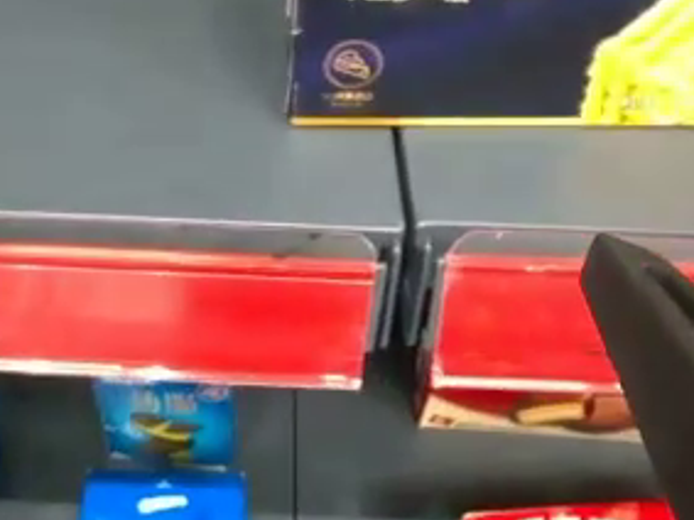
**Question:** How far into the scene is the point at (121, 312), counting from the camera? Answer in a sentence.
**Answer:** The camera sees the point at (121, 312) at a depth of 22.1 cm.

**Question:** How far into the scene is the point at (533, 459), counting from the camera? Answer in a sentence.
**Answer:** The camera sees the point at (533, 459) at a depth of 62.9 cm.

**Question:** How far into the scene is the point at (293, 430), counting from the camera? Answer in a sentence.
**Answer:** The camera sees the point at (293, 430) at a depth of 62.0 cm.

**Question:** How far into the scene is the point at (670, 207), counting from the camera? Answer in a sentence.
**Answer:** The camera sees the point at (670, 207) at a depth of 24.4 cm.

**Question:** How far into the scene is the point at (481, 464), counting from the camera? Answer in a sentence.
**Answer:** The camera sees the point at (481, 464) at a depth of 62.1 cm.

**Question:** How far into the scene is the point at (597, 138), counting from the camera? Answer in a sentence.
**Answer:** The camera sees the point at (597, 138) at a depth of 26.1 cm.

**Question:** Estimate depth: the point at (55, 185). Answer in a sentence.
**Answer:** The point at (55, 185) sits 22.4 cm from the camera.

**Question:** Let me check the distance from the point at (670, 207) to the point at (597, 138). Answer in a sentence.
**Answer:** In the real scene, the point at (670, 207) and the point at (597, 138) are separated by 3.2 cm, point to point.

